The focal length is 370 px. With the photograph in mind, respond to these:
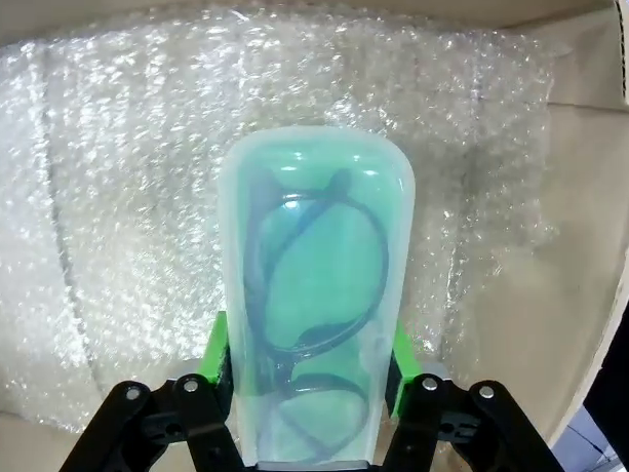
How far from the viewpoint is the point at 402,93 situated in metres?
0.165

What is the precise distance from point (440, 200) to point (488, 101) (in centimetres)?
5.6

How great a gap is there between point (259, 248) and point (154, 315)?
0.116m

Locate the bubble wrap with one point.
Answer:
(118, 195)

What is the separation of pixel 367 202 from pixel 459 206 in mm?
90

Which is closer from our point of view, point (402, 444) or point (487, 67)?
point (402, 444)

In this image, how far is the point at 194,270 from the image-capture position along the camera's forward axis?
18.7cm

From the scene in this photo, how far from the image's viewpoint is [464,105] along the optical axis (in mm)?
165

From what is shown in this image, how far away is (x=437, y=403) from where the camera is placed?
0.096 m

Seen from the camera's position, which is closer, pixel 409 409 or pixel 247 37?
pixel 409 409

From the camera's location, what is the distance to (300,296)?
0.377ft

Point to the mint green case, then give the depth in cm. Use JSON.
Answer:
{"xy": [315, 247], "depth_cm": 11.2}

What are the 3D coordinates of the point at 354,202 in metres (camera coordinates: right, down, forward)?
(0.012, -0.010, 0.110)

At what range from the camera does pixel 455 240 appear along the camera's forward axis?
18.5 centimetres

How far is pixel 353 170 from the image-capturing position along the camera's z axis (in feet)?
0.354

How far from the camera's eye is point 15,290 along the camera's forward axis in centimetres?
18.3

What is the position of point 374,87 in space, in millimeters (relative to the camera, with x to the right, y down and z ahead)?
(28, -69, 164)

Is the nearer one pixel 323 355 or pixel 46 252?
pixel 323 355
